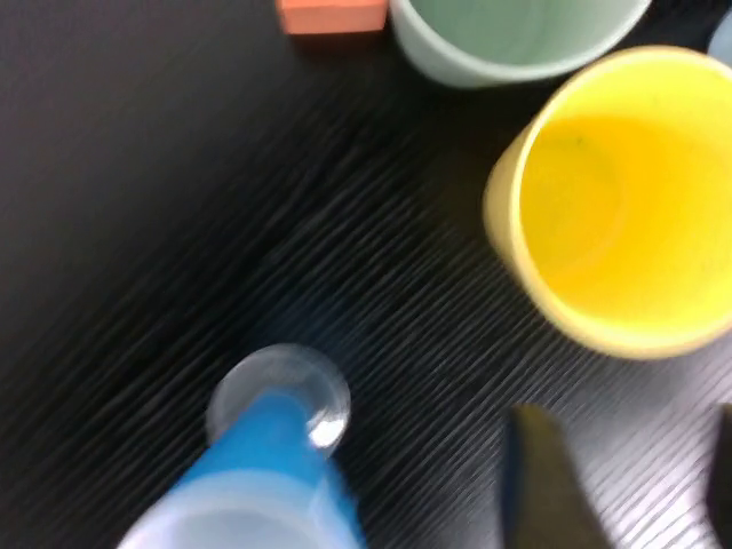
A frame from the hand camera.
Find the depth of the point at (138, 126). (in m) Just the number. 0.276
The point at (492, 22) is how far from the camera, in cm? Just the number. 27.0
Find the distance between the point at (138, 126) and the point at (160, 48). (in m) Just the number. 0.032
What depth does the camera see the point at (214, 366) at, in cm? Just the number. 27.7
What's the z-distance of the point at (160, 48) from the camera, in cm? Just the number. 27.6
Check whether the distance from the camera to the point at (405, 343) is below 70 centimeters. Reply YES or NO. YES.
